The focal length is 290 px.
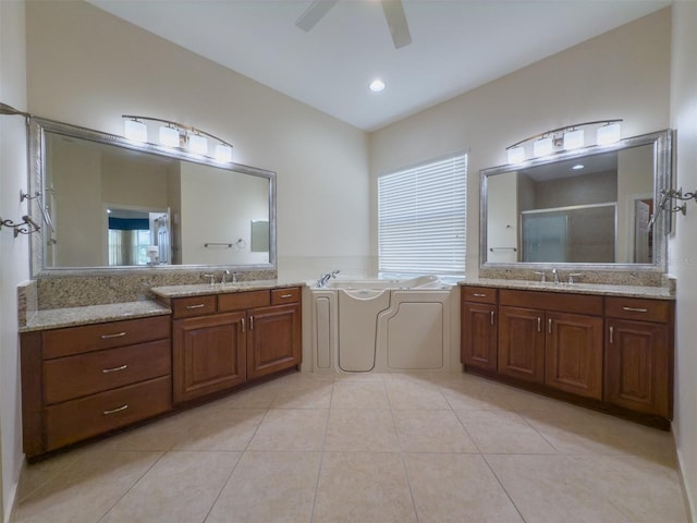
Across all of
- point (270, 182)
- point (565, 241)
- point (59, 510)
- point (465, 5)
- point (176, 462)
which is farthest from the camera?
point (270, 182)

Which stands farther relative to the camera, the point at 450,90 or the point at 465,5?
the point at 450,90

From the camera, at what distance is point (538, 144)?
2.53 m

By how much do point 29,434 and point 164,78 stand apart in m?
2.45

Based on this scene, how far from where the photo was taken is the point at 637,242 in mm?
2123

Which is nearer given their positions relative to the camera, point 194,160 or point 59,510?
point 59,510

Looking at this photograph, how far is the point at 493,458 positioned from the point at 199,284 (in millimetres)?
2364

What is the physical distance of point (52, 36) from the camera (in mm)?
1823

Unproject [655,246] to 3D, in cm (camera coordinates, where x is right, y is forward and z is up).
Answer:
(215, 204, 10)

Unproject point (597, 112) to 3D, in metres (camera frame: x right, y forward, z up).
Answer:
(1.95, 2.28, 1.17)

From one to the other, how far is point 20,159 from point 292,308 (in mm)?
1888

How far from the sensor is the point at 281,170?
3057mm

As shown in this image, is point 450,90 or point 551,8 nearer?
point 551,8

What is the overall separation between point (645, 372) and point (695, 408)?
658mm

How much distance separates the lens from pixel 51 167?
1.81m

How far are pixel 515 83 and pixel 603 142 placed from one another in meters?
0.97

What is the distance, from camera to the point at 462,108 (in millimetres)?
3076

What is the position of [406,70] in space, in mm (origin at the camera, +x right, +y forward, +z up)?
(533, 2652, 1748)

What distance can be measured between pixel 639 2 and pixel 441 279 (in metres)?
2.52

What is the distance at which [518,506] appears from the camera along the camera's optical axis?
1224mm

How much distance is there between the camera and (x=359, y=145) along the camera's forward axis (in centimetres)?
385

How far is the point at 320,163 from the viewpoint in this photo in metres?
3.41

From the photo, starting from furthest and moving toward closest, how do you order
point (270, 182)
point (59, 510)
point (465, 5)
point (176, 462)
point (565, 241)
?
point (270, 182) > point (565, 241) > point (465, 5) > point (176, 462) > point (59, 510)
